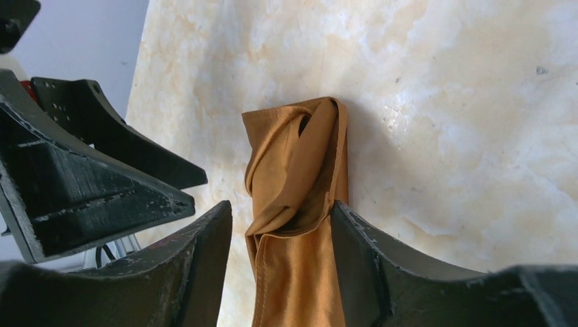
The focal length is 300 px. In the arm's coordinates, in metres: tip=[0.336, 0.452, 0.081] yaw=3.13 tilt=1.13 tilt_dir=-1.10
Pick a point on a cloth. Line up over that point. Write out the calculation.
Cloth: at (296, 176)
Where the gripper would land: (346, 201)
Error right in the image ≈ -0.013 m
Error up in the image ≈ 0.015 m
Image right, in the arm's axes = (cos(yaw), sin(yaw)) = (cos(3.13), sin(3.13)) = (-1.000, 0.012)
Image up, in the arm's axes = (-sin(yaw), cos(yaw)) = (-0.012, -1.000)
Move = error right × image right + error up × image up = -0.013 × (-1.000, 0.012) + 0.015 × (-0.012, -1.000) = (0.013, -0.015) m
New position = tip + move = (0.336, 0.452) + (0.013, -0.015) = (0.349, 0.437) m
Length of the move = √(0.013² + (-0.015)²) = 0.01985 m
Lined up before the move (within 0.02 m)? 0.01985 < 0.02, so yes
